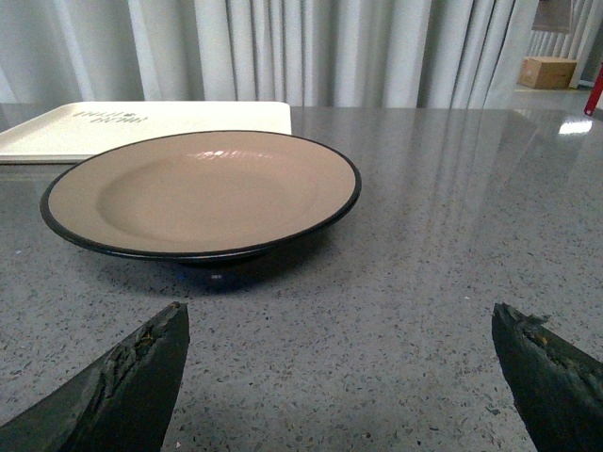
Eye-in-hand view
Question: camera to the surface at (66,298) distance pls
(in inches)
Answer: The camera is 9.2 in from the surface at (66,298).

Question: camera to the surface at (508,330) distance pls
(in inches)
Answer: The camera is 3.6 in from the surface at (508,330).

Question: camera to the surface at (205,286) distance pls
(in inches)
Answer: The camera is 9.7 in from the surface at (205,286).

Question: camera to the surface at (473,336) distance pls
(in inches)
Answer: The camera is 8.3 in from the surface at (473,336).

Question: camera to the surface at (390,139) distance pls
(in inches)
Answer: The camera is 21.0 in from the surface at (390,139).

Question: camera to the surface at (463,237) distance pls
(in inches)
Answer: The camera is 12.0 in from the surface at (463,237).

